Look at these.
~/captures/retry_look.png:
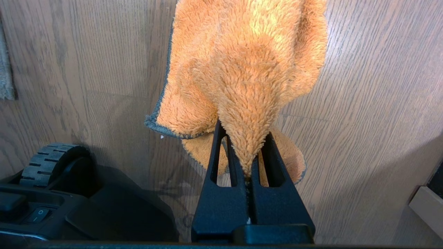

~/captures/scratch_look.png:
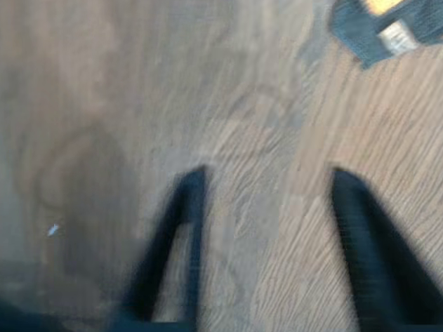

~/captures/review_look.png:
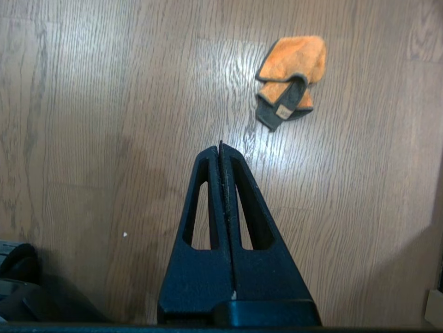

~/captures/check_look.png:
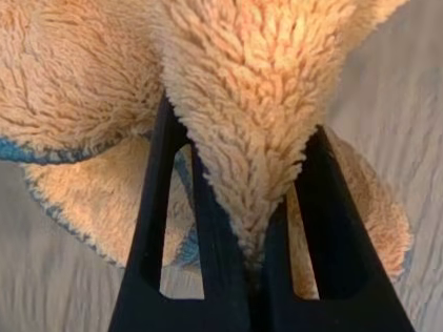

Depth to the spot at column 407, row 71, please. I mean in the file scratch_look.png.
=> 366 millimeters
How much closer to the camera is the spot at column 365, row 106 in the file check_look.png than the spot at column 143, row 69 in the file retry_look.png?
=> 181 millimeters
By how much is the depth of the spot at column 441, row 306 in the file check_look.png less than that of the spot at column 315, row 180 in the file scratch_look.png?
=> 65 millimeters
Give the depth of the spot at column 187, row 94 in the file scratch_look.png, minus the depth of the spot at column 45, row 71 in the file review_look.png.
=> -147 millimeters
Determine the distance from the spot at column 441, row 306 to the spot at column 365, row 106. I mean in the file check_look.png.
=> 163 millimeters
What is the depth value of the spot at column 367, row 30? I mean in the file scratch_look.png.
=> 334 millimeters
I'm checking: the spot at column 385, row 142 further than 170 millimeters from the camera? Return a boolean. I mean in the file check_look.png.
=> true
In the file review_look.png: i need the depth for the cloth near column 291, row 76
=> 513 millimeters
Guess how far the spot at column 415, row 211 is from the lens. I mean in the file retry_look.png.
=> 483 millimeters
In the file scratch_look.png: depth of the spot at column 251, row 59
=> 365 millimeters
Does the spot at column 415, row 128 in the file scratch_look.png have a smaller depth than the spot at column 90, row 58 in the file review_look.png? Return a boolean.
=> true
